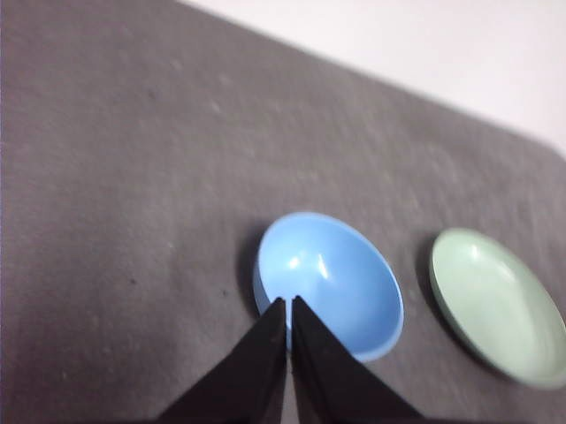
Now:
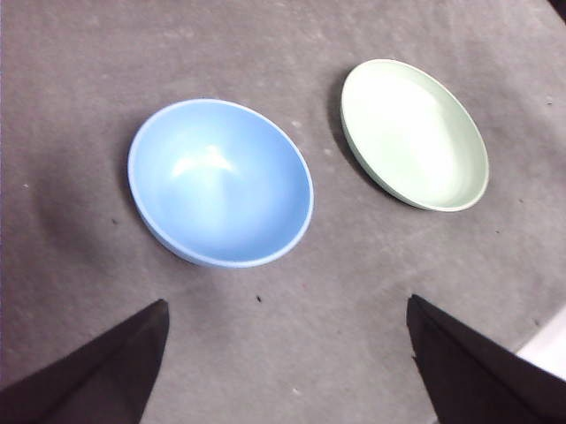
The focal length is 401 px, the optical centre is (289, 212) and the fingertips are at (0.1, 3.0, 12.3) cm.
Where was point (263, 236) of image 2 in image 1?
[349, 340]
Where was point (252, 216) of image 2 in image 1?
[340, 324]
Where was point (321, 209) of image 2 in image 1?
[400, 343]
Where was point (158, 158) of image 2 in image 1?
[277, 252]
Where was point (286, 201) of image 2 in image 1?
[375, 318]
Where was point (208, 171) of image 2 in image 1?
[310, 276]
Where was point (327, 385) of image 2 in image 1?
out of view
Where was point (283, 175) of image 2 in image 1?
[376, 296]
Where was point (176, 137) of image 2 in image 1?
[295, 240]
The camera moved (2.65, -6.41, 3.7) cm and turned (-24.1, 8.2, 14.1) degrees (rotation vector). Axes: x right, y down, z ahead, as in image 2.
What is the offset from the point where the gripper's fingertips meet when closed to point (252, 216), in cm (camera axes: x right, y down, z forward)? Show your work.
Match in image 1: (340, 324)
Lens distortion: small
Corrected for the turn = (340, 324) rotated by (24.1, -8.2, -14.1) degrees = (286, 145)
Shift in y = 145 − 216 = -71 px
Pixels from centre = 145 − 212 = -67 px
Depth = (focal length × move down − pixels from centre × move ahead) ÷ shift = (401 × (-6.41) − (-67) × 3.7) ÷ (-71) = (-2570.41 − (-247.9)) ÷ (-71) = -2322.51 ÷ (-71) = 32.7 cm
Right of the camera = (x − centre x) × depth ÷ focal length = (252 − 289) × 32.7 ÷ 401 = -3.0 cm
Down from the camera = (y − centre y) × depth ÷ focal length = (216 − 212) × 32.7 ÷ 401 = 0.3 cm
Offset = (right, down, depth) − fingertips = (-3.0, 0.3, 32.7) − (0.1, 3.0, 12.3) = (-3.1, -2.7, 20.4) cm
Between the fingers? no
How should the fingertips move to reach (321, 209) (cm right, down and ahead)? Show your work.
Match in image 1: (400, 343)
Lens distortion: small
Corrected for the turn = (400, 343) rotated by (24.1, -8.2, -14.1) degrees = (344, 148)
Shift in y = 148 − 209 = -61 px
Pixels from centre = 148 − 212 = -64 px
Depth = (focal length × move down − pixels from centre × move ahead) ÷ shift = (401 × (-6.41) − (-64) × 3.7) ÷ (-61) = (-2570.41 − (-236.8)) ÷ (-61) = -2333.61 ÷ (-61) = 38.3 cm
Right of the camera = (x − centre x) × depth ÷ focal length = (321 − 289) × 38.3 ÷ 401 = 3.1 cm
Down from the camera = (y − centre y) × depth ÷ focal length = (209 − 212) × 38.3 ÷ 401 = -0.3 cm
Offset = (right, down, depth) − fingertips = (3.1, -0.3, 38.3) − (0.1, 3.0, 12.3) = (3.0, -3.3, 26.0) cm
Between the fingers? no
